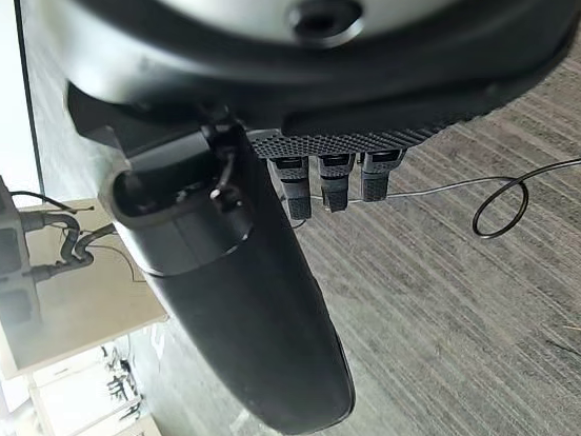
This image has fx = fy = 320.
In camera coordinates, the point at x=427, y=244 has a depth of 69.2 cm.
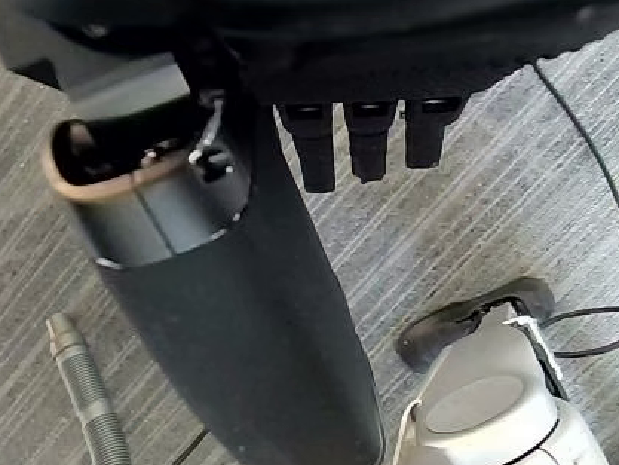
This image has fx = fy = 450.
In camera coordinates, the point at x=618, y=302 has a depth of 52.6 cm.
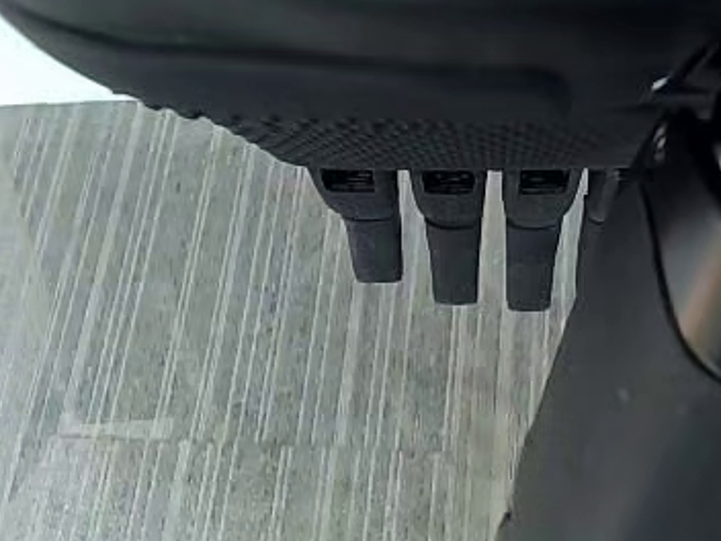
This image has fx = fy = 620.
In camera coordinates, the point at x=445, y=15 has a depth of 5.3 cm.
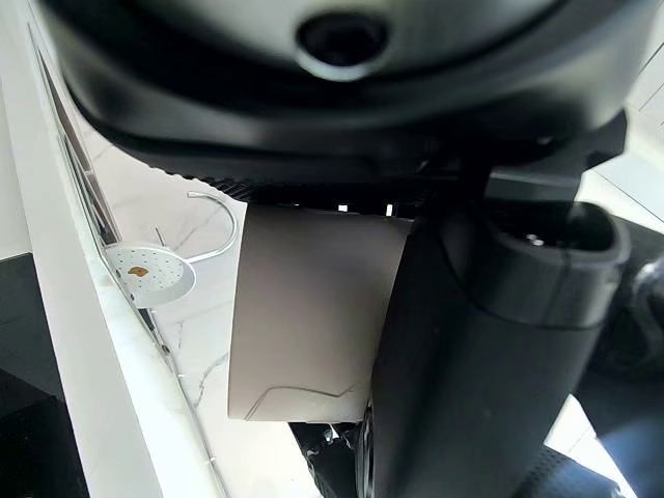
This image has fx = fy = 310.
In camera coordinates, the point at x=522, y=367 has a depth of 5.6 cm.
